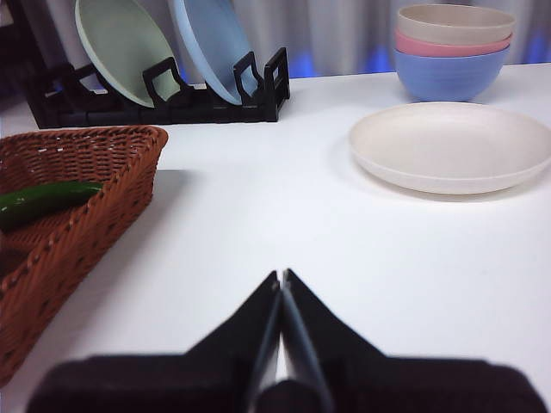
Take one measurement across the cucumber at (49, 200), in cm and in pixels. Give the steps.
Real span ≈ 2.9 cm
Endpoints: (43, 184), (54, 214)
Span in the image = √((54 − 43)² + (214 − 184)²) = 32 px
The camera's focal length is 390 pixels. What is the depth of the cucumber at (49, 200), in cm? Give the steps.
Depth = focal length × real span ÷ span in the image = 390 × 2.9 ÷ 32 = 35.3 cm
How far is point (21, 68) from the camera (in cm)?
80.6
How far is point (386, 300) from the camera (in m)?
0.265
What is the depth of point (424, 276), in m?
0.280
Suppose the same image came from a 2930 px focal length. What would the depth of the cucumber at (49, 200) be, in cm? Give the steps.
Depth = focal length × real span ÷ span in the image = 2930 × 2.9 ÷ 32 = 265.5 cm
